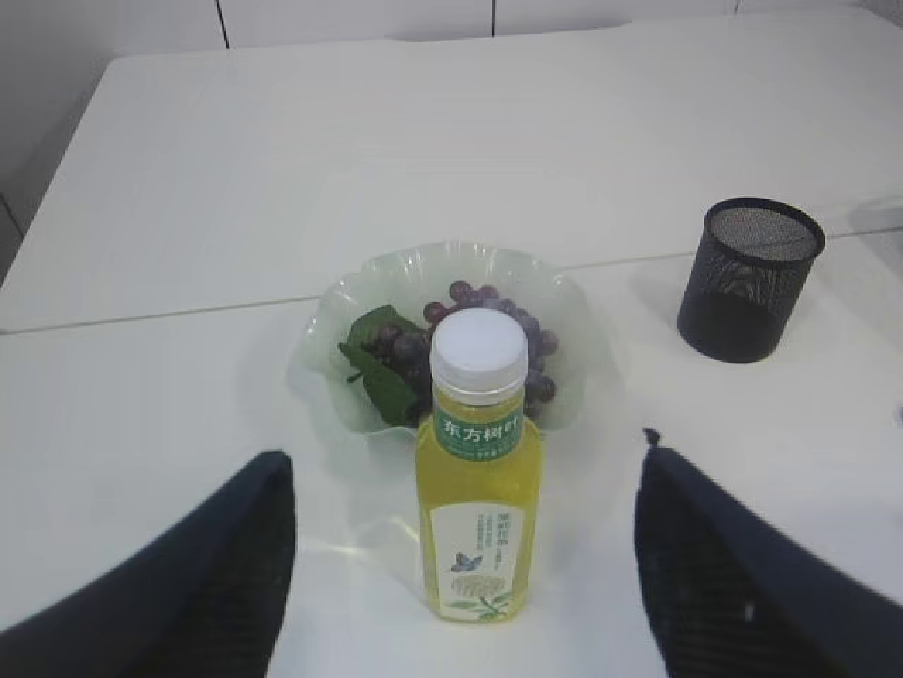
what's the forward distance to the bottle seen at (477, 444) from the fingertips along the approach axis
approximately 0.157 m
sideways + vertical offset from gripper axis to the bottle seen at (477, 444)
right: 0.008 m / down: 0.086 m
